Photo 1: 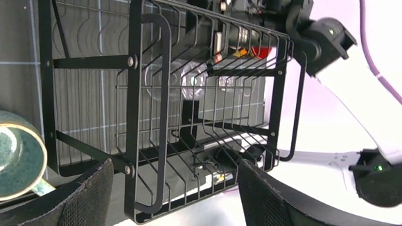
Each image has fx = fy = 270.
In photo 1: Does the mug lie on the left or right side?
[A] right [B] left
[B] left
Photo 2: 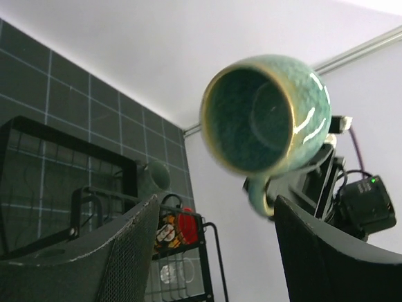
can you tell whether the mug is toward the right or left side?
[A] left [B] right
[B] right
